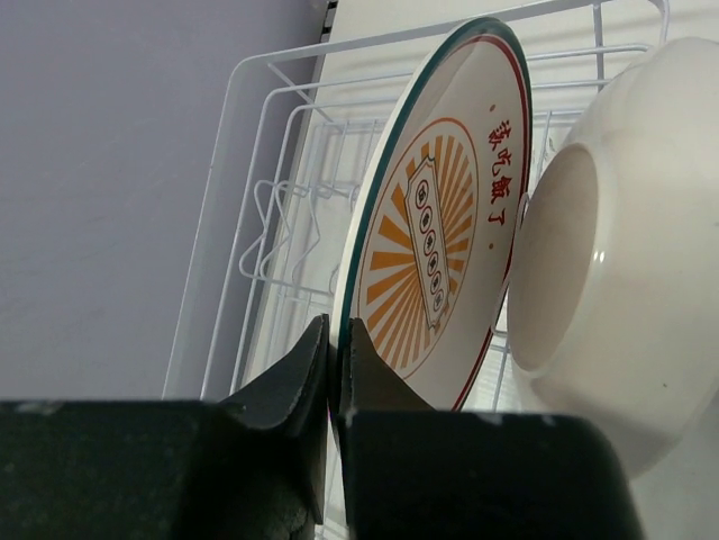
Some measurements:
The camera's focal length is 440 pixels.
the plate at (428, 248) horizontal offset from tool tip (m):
right 0.036
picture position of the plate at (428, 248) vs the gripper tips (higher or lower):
higher
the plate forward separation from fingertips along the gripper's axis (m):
0.049
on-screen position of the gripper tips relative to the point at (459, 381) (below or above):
above
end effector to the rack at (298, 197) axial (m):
0.276
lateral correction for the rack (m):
left 0.061
